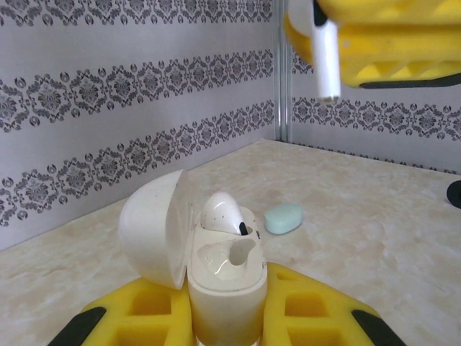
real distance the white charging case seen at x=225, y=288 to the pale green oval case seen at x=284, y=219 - 346 mm
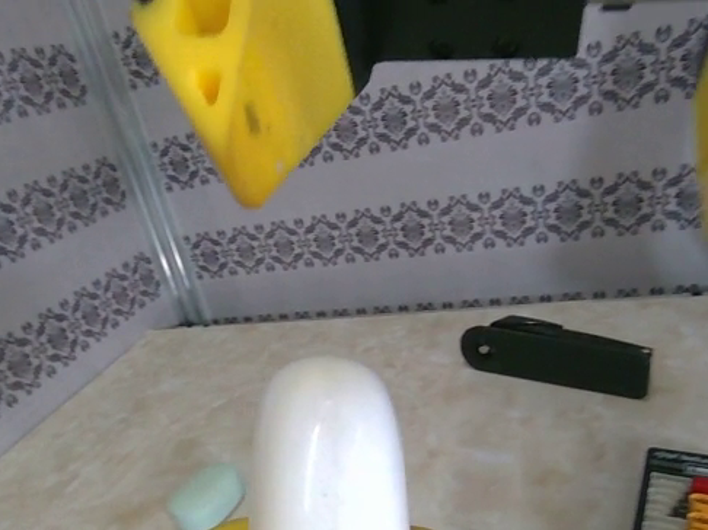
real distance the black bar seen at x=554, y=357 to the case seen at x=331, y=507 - 449 mm
